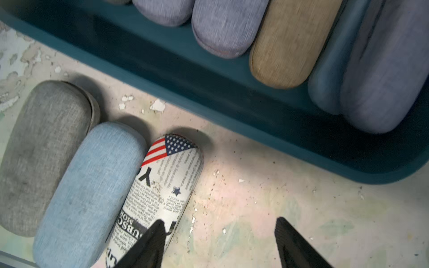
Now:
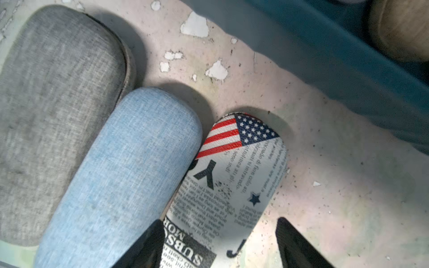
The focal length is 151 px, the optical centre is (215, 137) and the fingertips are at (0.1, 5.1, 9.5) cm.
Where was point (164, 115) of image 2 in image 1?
[114, 140]
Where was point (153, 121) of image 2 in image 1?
[107, 144]
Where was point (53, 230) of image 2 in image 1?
[45, 221]
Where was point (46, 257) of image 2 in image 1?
[40, 240]
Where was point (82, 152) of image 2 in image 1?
[64, 168]
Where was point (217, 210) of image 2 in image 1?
[153, 201]
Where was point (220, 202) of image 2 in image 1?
[154, 195]
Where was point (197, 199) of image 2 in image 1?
[140, 195]
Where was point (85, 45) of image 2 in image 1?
[64, 102]
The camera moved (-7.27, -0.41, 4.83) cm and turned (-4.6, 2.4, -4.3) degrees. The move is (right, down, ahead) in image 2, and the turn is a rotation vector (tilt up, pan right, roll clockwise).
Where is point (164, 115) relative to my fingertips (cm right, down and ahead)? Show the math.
In image 1: (114, 140)
Lens distortion: small
With the camera's turn undone = (114, 140) rotated by (4.6, -2.4, 4.3) degrees = (105, 120)
Shift in x = 105 - 164 = -59 px
Pixels from centre = 105 - 215 = -110 px
Depth = (focal length · move right - pixels from centre · move ahead) / shift = (151 · (-7.27) - (-110) · 4.83) / (-59) = (-1097.77 - (-531.3)) / (-59) = -566.47 / (-59) = 9.6 cm
Right of the camera = (x - centre x) · depth / focal length = (164 - 215) · 9.6 / 151 = -3.2 cm
Down from the camera = (y - centre y) · depth / focal length = (115 - 137) · 9.6 / 151 = -1.4 cm
From the fingertips = (right, down, depth) - fingertips = (-3.2, -1.4, 9.6) - (0.1, 5.1, 9.5) = (-3.3, -6.5, 0.1) cm
Would the fingertips close on that exact spot? no
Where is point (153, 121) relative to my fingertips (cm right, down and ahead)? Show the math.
In image 1: (107, 144)
Lens distortion: small
With the camera's turn undone = (107, 144) rotated by (4.6, -2.4, 4.3) degrees = (97, 123)
Shift in x = 97 - 153 = -56 px
Pixels from centre = 97 - 215 = -118 px
Depth = (focal length · move right - pixels from centre · move ahead) / shift = (151 · (-7.27) - (-118) · 4.83) / (-56) = (-1097.77 - (-569.94)) / (-56) = -527.83 / (-56) = 9.4 cm
Right of the camera = (x - centre x) · depth / focal length = (153 - 215) · 9.4 / 151 = -3.9 cm
Down from the camera = (y - centre y) · depth / focal length = (121 - 137) · 9.4 / 151 = -1.0 cm
From the fingertips = (right, down, depth) - fingertips = (-3.9, -1.0, 9.4) - (0.1, 5.1, 9.5) = (-4.0, -6.1, -0.1) cm
Would the fingertips close on that exact spot? no
